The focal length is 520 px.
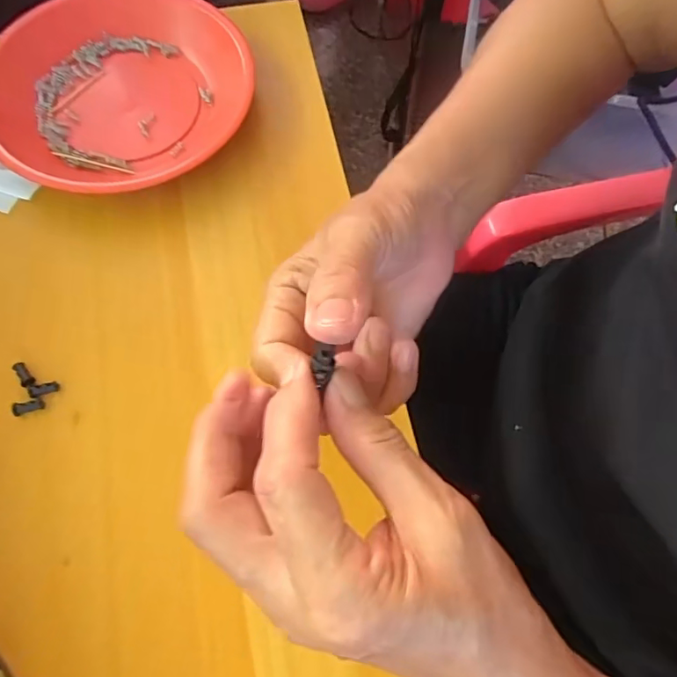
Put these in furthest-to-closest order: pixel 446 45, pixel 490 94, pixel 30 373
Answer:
pixel 446 45, pixel 30 373, pixel 490 94

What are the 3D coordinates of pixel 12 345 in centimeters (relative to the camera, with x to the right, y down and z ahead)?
(-20.6, 0.4, 33.1)

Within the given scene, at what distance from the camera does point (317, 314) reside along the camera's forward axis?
18.3 cm

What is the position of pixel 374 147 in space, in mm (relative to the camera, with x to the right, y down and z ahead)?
(71, -385, 1056)

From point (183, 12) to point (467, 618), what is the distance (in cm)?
46.3

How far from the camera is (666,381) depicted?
23.4 centimetres

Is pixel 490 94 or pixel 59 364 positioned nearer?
pixel 490 94

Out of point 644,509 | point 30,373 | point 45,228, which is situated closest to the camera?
point 644,509

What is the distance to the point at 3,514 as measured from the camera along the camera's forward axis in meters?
0.29

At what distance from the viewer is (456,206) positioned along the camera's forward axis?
27.2 cm

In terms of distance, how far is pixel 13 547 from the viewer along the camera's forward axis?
0.940 ft

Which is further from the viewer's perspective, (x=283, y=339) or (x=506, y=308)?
(x=506, y=308)

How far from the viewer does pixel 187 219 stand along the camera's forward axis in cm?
36.5

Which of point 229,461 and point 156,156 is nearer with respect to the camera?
point 229,461

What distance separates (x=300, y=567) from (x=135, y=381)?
202 mm

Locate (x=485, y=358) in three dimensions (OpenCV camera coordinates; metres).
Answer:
(0.139, 0.019, 0.494)

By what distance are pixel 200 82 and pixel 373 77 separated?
82.6 cm

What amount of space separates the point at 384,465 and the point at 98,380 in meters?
0.22

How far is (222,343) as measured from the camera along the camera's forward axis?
1.076 feet

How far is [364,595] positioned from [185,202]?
0.987 ft

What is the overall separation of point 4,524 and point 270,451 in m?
0.22

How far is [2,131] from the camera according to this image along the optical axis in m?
0.36

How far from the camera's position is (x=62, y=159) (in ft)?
1.25
